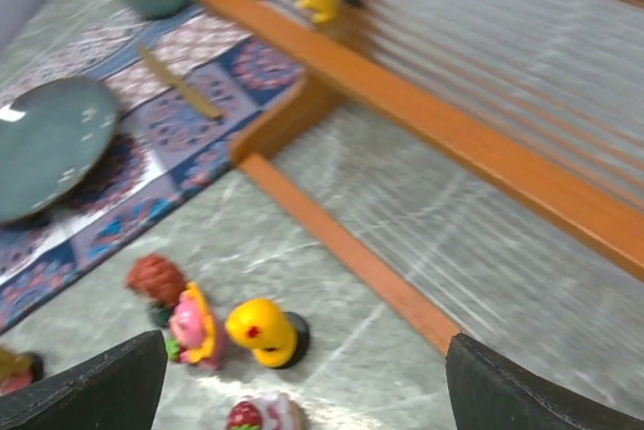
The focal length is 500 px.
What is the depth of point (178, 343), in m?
0.37
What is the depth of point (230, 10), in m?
0.32
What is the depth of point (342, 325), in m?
0.37
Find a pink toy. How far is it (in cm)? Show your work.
Position in the image: (200, 335)
Edges: (174, 333), (219, 321)
Size in pixels = sqrt((219 - 174)^2 + (333 - 321)^2) = 47 px
Real size: about 3.5 cm
Depth = focal length * real size / size in pixels = 500 * 3.5 / 47 = 37.2 cm
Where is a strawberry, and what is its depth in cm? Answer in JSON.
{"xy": [244, 423], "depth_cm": 28.1}
